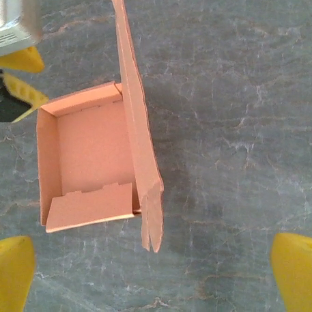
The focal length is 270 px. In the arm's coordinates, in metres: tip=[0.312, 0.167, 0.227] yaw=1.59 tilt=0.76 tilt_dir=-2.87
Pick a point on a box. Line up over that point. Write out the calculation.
Box: pixel (86, 162)
Where the gripper would land: (194, 230)
Gap right in the picture ≈ -0.131 m
Gap up in the picture ≈ 0.082 m
Picture right, in the arm's axes = (cos(yaw), sin(yaw)) = (cos(1.59), sin(1.59)) = (-0.019, 1.000)
Picture up, in the arm's axes = (-sin(yaw), cos(yaw)) = (-1.000, -0.019)
Move = gap right * picture right + gap up * picture up = -0.131 * (-0.019, 1.000) + 0.082 * (-1.000, -0.019) = (-0.080, -0.133) m
Goal = tip + move = (0.312, 0.167) + (-0.080, -0.133) = (0.232, 0.034) m
Distance to move = sqrt((-0.080)^2 + (-0.133)^2) = 0.155 m
Lined up before the move (within 0.02 m)? 0.155 >= 0.02, so no
